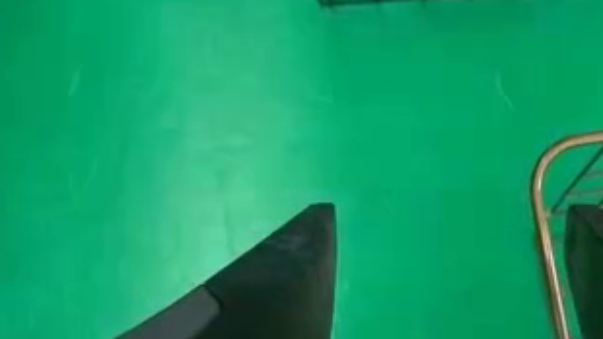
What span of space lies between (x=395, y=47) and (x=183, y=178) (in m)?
0.143

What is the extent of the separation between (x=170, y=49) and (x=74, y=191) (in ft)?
0.315

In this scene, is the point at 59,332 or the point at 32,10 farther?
the point at 32,10

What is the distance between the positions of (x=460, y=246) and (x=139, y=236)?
17.4 cm

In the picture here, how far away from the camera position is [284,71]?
1.240 ft

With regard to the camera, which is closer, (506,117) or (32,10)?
(506,117)

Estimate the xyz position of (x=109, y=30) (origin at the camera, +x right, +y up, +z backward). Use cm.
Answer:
(-11.2, 8.3, -39.5)

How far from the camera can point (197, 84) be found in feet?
1.252

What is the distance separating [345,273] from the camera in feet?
1.136

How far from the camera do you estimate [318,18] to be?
38.4cm

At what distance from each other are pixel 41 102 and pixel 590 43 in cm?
32.6

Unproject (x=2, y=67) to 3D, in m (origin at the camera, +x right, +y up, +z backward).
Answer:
(-0.170, 0.060, -0.396)

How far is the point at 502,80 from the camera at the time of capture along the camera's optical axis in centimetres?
36.2

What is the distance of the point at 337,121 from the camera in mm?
367

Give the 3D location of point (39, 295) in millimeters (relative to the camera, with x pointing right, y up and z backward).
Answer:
(-134, -65, -362)

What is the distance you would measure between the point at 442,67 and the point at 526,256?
0.120 m

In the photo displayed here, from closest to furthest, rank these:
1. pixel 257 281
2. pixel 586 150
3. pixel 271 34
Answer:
pixel 257 281 < pixel 586 150 < pixel 271 34

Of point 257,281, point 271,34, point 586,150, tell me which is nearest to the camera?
point 257,281

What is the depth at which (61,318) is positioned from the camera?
14.07 inches

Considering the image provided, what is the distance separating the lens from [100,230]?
0.367 m

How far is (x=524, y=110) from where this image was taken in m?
0.357

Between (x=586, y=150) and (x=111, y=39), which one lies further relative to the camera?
(x=111, y=39)

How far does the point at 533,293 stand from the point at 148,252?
0.686ft
